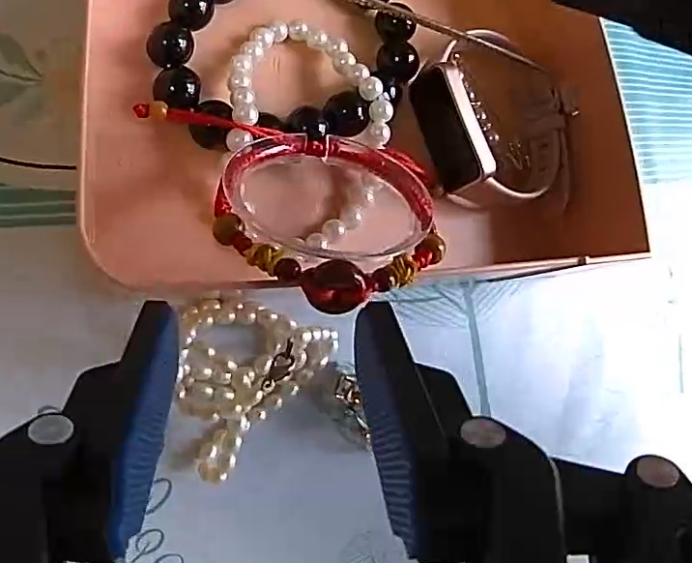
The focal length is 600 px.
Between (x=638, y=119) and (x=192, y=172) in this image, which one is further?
(x=638, y=119)

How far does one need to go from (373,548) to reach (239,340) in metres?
0.087

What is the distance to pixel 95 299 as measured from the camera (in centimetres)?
16.5

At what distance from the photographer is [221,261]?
0.178m

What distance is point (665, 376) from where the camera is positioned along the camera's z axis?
0.252 metres

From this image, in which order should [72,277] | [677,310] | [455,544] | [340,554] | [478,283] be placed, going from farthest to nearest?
[677,310]
[478,283]
[340,554]
[72,277]
[455,544]

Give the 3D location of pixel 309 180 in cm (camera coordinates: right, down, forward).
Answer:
(-1.2, -3.3, 19.1)

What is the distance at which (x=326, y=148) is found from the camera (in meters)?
0.175

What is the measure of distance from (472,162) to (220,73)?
8.9 cm

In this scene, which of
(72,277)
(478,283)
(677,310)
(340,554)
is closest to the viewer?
(72,277)

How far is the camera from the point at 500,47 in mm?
204

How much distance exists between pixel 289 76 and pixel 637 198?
128mm

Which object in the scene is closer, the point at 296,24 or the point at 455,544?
the point at 455,544

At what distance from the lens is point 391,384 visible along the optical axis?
97mm

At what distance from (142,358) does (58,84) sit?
115 mm

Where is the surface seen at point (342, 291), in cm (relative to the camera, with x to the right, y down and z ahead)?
(-0.1, 0.2, 13.2)

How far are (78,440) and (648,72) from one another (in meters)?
0.307

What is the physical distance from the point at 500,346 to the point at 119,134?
0.499 feet

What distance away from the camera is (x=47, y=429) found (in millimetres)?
77

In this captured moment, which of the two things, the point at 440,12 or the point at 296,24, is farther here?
the point at 440,12

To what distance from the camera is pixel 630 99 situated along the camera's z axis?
0.858ft

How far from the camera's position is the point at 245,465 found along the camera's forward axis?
0.585ft

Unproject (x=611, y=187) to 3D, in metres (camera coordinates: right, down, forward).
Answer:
(0.095, -0.030, 0.196)
